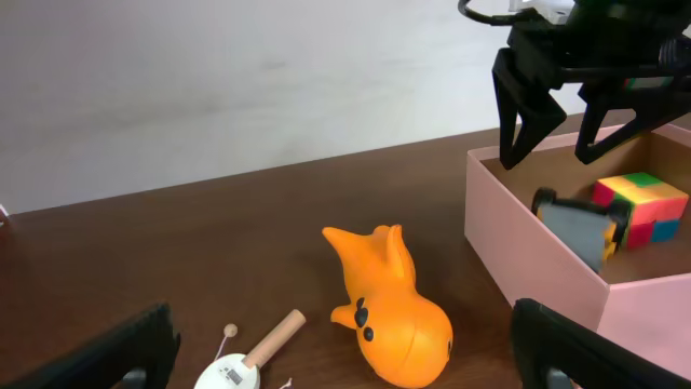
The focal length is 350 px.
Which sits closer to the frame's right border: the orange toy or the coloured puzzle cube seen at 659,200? the coloured puzzle cube
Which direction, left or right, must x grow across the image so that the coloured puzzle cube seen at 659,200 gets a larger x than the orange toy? right
